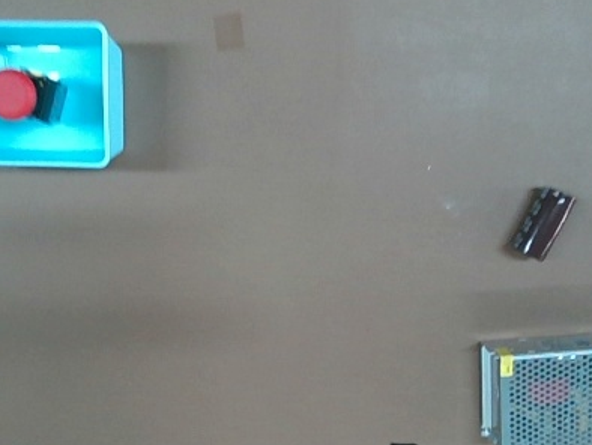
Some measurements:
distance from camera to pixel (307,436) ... 22 inches
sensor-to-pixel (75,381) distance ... 21 inches
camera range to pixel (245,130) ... 20 inches
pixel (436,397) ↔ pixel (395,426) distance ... 2 inches
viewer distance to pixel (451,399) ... 22 inches
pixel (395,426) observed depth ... 22 inches
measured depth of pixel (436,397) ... 22 inches
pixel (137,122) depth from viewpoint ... 20 inches
